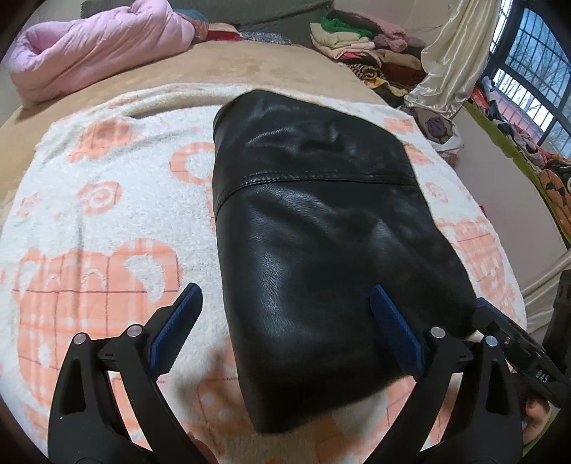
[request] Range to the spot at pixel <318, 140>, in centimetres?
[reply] About 16.4 centimetres
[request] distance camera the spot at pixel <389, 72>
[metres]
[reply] About 1.182 metres
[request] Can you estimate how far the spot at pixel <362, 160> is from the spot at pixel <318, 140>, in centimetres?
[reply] About 4.0 centimetres
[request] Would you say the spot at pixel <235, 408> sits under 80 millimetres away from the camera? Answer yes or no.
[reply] No
